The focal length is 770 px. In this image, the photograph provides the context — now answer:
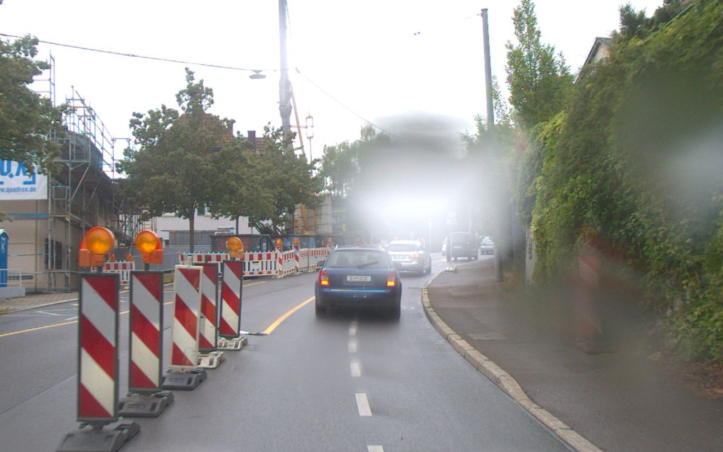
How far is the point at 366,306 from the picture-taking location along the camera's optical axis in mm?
14381

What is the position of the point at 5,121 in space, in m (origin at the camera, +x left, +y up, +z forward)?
(7.03, 1.97, 15.05)

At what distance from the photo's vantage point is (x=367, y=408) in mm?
7236

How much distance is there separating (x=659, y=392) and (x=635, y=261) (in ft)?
8.43

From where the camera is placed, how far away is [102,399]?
5.63m

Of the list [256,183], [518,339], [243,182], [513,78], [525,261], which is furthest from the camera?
[256,183]

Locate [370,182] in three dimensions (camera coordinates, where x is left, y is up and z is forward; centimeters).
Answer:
(-89, 400, 7383)

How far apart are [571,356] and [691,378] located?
203cm

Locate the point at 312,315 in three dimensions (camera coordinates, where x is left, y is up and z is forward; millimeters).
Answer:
(1042, -1791, 16085)

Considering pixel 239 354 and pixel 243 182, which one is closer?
pixel 239 354

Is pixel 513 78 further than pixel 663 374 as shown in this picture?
Yes

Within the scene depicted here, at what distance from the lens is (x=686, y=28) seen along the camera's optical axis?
350 inches

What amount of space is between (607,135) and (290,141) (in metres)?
36.4

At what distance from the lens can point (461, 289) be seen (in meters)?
23.3

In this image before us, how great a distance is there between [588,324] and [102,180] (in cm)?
2778

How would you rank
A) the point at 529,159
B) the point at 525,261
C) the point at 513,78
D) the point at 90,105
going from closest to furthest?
the point at 529,159
the point at 525,261
the point at 513,78
the point at 90,105

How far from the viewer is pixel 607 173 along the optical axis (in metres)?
10.4

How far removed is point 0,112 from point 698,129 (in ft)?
42.4

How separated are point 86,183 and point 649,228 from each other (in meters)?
29.8

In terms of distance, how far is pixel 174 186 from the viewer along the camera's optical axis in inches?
1213

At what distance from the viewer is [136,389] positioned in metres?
6.82

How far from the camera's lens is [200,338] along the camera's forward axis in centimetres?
950

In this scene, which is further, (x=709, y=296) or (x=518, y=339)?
(x=518, y=339)
